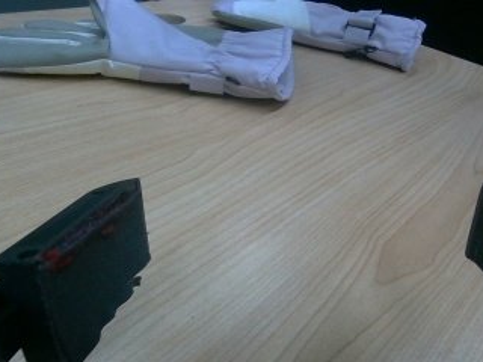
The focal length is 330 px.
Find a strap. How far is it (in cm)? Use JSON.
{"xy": [361, 23], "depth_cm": 34.9}
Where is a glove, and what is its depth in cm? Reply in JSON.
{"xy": [136, 49], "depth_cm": 25.2}
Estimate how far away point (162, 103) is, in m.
0.25
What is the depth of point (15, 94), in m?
0.24
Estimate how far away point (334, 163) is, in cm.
21.6
